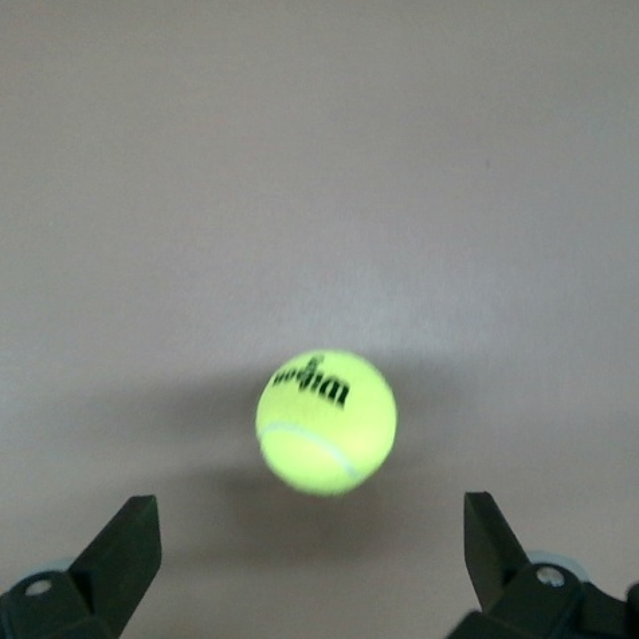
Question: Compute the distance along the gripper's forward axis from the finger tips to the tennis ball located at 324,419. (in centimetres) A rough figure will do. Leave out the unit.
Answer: 8

